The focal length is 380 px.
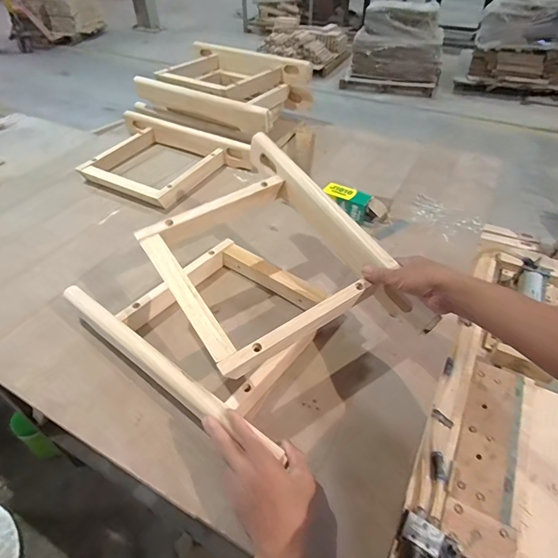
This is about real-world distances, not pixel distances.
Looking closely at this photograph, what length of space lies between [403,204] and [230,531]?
2.785 ft

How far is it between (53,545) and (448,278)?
149.8 centimetres

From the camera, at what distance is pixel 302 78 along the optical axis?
4.182 ft

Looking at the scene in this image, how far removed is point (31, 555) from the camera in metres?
1.235

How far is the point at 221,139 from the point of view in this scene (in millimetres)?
1128

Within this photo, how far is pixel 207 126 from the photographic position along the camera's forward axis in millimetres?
1188

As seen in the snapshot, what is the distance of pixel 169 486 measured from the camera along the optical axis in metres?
0.527

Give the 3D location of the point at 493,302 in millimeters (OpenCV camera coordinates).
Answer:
(264, 30, 474)

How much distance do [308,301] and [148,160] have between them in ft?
2.274

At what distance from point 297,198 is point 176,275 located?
0.278 meters

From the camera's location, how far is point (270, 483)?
0.448 metres

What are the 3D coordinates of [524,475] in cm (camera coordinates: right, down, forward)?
(42.4, 33.9, 66.2)

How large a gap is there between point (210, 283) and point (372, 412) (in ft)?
1.321

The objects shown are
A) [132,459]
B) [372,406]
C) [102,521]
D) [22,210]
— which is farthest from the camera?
[102,521]

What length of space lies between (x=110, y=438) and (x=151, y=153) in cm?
85.0

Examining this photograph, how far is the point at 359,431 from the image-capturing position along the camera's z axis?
57.4 cm

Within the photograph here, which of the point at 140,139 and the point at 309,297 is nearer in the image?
the point at 309,297

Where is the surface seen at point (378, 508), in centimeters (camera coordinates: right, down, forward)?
(13.2, 30.4, 51.0)

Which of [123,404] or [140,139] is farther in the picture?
[140,139]

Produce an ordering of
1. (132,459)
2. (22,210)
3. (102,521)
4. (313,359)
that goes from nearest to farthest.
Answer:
(132,459) → (313,359) → (22,210) → (102,521)

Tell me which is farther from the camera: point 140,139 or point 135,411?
point 140,139

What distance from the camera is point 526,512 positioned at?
24.72 inches

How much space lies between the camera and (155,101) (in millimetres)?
1236
